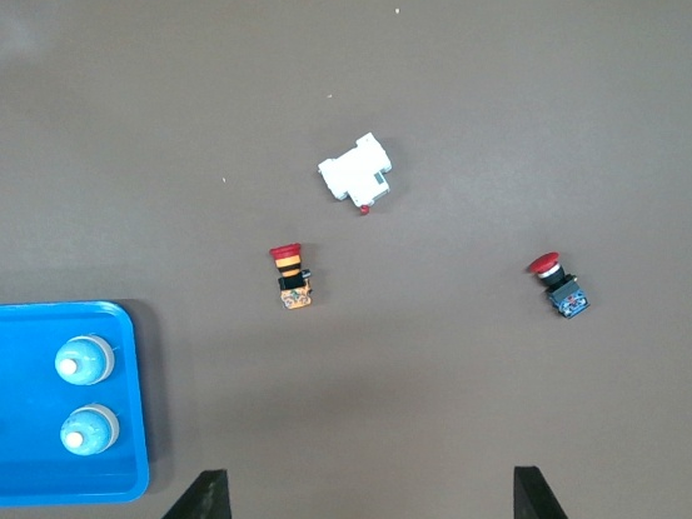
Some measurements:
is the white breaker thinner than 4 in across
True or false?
true
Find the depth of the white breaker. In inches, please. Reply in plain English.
The depth is 22.2 in.
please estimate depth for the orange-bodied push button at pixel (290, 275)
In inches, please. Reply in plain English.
Looks like 23.1 in.
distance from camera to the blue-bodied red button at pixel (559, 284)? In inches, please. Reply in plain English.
22.9 in from the camera.
